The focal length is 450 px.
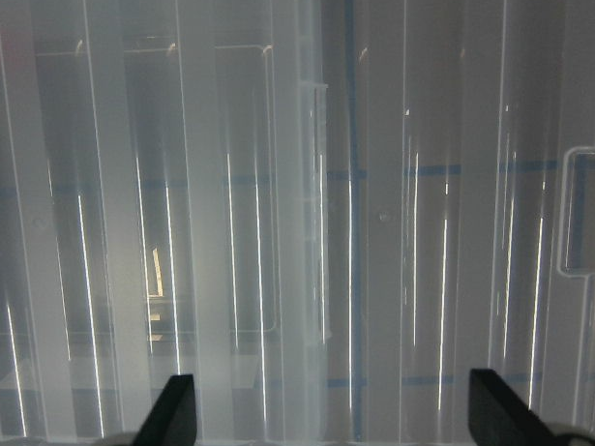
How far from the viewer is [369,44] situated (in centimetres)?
45.8

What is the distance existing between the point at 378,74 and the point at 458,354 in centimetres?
32.5

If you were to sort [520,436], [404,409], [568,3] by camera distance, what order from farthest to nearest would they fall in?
[404,409], [568,3], [520,436]

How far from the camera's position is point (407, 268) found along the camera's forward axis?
0.50m

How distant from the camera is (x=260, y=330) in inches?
20.11

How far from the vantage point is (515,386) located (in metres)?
0.52

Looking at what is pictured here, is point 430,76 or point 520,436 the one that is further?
point 430,76

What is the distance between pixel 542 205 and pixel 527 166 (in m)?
0.05

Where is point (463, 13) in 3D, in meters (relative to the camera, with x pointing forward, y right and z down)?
(0.450, 0.169, -0.214)

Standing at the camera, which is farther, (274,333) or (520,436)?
(274,333)

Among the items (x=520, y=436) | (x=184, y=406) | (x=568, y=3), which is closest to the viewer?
(x=520, y=436)

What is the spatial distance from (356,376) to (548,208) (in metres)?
0.28

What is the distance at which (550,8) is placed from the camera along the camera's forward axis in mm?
446

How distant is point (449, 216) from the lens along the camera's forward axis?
1.592 feet

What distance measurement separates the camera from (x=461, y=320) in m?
0.51

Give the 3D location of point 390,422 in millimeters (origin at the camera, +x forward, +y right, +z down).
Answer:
(529, 109, 235)

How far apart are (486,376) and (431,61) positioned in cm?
39.5

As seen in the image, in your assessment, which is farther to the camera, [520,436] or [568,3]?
[568,3]

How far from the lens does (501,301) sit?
0.50 m

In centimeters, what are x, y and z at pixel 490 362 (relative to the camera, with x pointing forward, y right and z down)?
(51.2, 22.0, 15.9)

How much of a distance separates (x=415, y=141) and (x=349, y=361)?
25.8 centimetres

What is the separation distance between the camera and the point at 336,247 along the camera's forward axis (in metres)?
0.49
